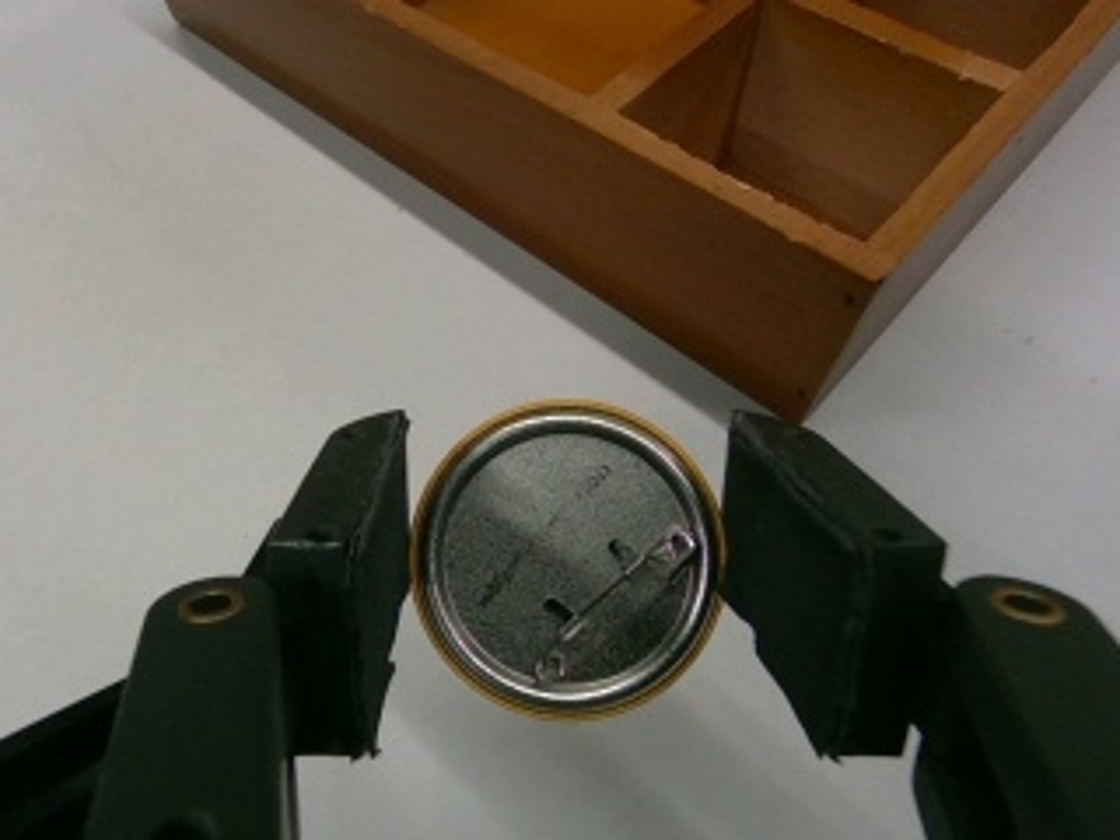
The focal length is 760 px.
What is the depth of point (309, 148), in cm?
23.5
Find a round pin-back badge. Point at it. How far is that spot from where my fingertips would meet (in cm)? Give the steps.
Where the fingertips would meet: pixel (559, 463), depth ≈ 11.2 cm
Round pin-back badge: pixel (565, 558), depth ≈ 9.1 cm
Ahead = object depth − fingertip depth = 9.1 − 11.2 = -2.1 cm
Right of the fingertips ≈ -0.1 cm
Down from the fingertips ≈ 1.0 cm
Straight-line distance = √(ahead² + right² + down²) = √((-2.1)² + (-0.1)² + 1.0²) = 2.3 cm
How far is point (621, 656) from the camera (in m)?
0.087
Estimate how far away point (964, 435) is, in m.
0.168
